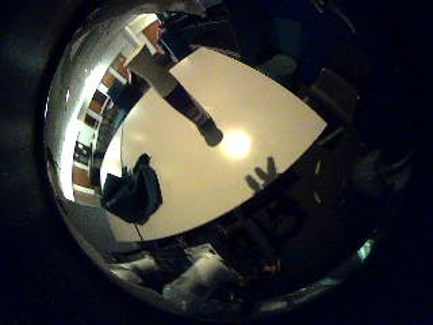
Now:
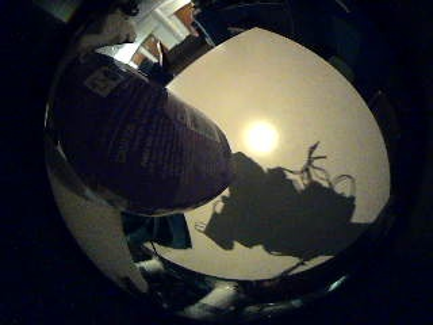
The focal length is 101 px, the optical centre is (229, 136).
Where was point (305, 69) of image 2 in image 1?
[221, 69]
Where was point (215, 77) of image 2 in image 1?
hidden
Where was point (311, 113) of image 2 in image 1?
[219, 90]
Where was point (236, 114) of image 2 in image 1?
hidden
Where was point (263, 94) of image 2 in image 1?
[196, 89]
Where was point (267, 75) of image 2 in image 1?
[199, 78]
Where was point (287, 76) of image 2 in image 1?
[210, 76]
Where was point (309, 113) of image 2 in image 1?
[217, 90]
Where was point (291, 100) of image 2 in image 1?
[209, 88]
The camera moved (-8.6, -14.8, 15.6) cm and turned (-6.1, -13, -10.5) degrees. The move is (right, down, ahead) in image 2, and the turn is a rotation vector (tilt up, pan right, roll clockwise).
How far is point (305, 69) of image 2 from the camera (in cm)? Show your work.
Match in image 1: (221, 69)
Lens distortion: too large to triangulate
Depth ~ 18.2 cm
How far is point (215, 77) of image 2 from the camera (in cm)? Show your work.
Match in image 1: hidden, so can't triangulate
Depth ~ 30.2 cm
